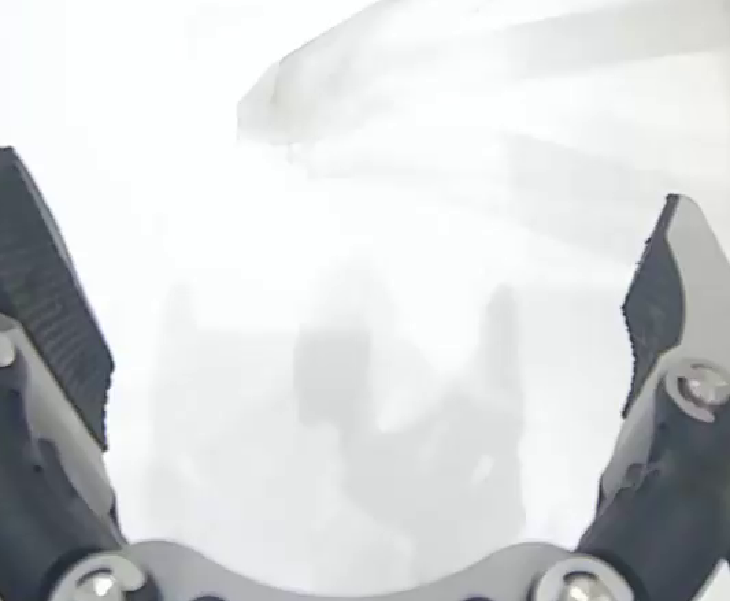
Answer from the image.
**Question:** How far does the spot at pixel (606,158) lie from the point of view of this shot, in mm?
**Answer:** 241 mm

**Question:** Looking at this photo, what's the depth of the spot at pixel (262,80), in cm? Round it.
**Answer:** 26 cm

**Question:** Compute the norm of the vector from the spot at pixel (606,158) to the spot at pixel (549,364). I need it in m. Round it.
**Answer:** 0.08 m

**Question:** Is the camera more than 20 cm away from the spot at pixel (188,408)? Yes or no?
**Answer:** yes

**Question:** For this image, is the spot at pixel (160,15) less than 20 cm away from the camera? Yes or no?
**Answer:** no

